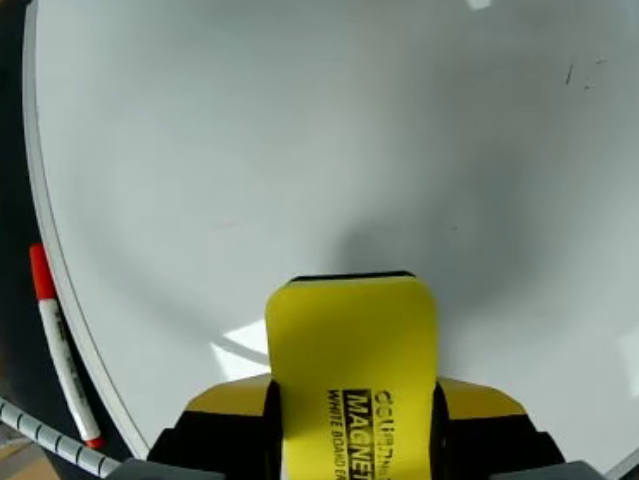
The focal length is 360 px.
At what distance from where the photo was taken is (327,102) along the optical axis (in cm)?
17.6

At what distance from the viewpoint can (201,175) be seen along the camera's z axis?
18.4 centimetres

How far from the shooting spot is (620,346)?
0.504 feet

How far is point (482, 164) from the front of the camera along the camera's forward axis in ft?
0.546

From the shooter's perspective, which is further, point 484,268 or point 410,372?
point 484,268

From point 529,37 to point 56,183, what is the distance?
314 mm

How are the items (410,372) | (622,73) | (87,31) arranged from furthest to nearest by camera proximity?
(87,31) → (622,73) → (410,372)

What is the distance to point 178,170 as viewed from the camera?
18.6 centimetres

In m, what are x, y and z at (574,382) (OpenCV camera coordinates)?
(0.141, 0.084, 0.158)

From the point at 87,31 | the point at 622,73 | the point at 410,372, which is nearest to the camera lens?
the point at 410,372

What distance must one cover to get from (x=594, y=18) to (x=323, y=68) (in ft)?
0.620

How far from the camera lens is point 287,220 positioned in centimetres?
17.7

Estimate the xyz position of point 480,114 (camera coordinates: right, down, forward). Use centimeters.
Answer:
(8.2, -6.5, 16.7)

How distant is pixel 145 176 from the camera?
0.188 m

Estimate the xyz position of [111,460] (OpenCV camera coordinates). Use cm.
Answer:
(-15.1, 15.5, 19.2)

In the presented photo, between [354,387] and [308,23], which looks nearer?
[354,387]

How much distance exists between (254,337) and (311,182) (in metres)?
0.083

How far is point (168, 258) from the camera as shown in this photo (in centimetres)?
18.5

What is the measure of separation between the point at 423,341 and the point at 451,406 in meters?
0.020

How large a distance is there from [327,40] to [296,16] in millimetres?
26

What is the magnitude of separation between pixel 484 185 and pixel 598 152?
0.079 metres

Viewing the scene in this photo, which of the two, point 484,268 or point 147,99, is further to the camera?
point 147,99

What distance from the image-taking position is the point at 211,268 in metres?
0.182
